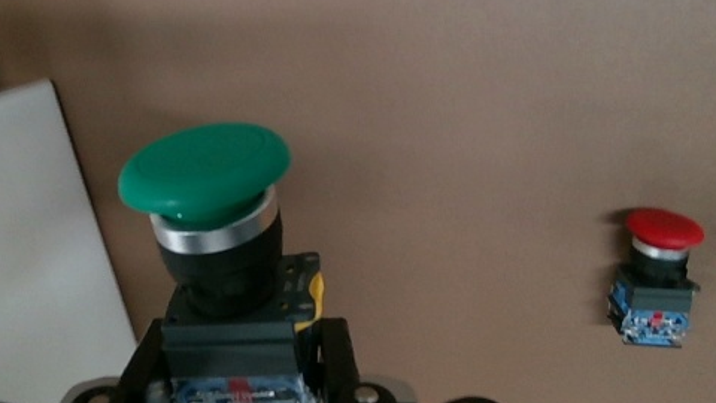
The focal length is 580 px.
Do you know how wide the green-capped button seen at x=200, y=176 is in cm? Format: JSON -> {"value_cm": 3.7}
Who's closer to the camera, the red-capped button seen at x=661, y=229 or the green-capped button seen at x=200, y=176? Format: JSON -> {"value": "green-capped button"}
